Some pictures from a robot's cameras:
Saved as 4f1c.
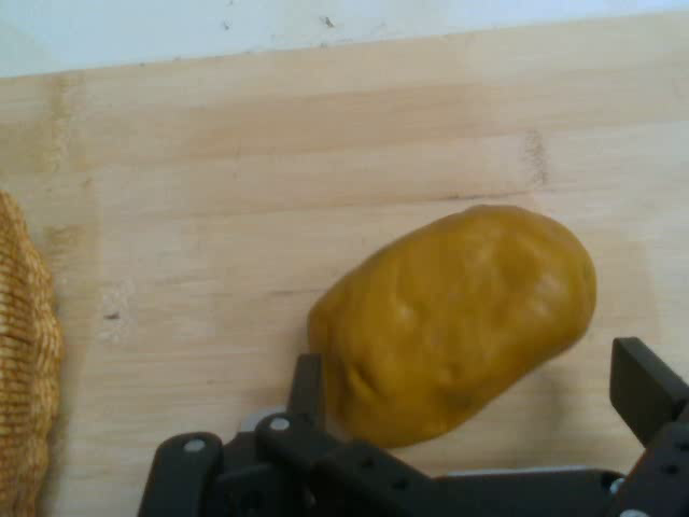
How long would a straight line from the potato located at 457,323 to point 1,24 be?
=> 242 mm.
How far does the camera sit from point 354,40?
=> 266 mm.
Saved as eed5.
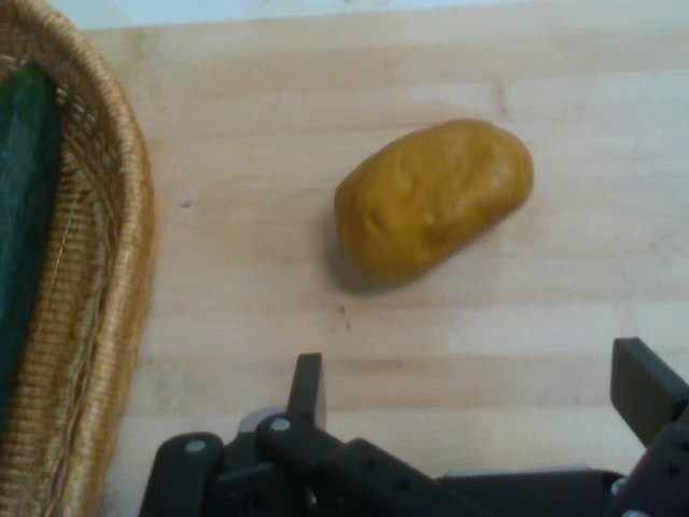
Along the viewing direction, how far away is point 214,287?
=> 317 mm.
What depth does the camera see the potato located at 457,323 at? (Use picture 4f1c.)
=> 182 mm.
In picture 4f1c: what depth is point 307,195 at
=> 250 mm.
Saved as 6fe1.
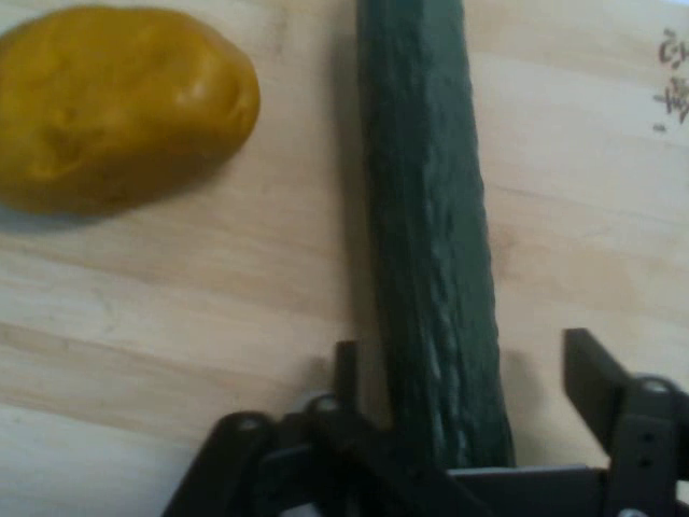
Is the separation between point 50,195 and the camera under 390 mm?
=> Yes.
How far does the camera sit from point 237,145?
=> 207 mm.
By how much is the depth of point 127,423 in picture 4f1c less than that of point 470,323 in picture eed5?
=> 71 mm.
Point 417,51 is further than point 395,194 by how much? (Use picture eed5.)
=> 73 mm.
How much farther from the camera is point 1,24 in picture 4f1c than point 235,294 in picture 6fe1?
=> 68 mm.
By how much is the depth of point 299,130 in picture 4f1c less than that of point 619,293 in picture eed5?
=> 47 mm.
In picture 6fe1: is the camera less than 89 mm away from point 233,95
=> No.
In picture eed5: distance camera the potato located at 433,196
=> 270 mm.
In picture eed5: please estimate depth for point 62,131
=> 328 mm.
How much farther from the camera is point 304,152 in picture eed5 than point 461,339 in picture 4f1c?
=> 153 mm.
